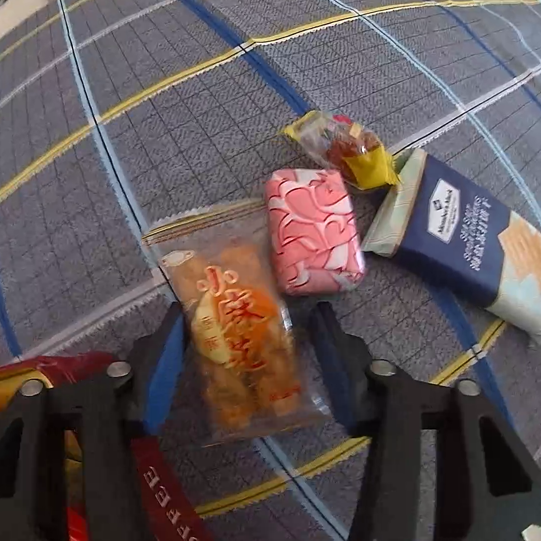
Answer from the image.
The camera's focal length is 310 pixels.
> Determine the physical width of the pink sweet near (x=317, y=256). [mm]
I'd say 33 mm.
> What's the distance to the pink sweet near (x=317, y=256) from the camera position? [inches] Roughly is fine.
The camera is 4 in from the pink sweet near (x=317, y=256).
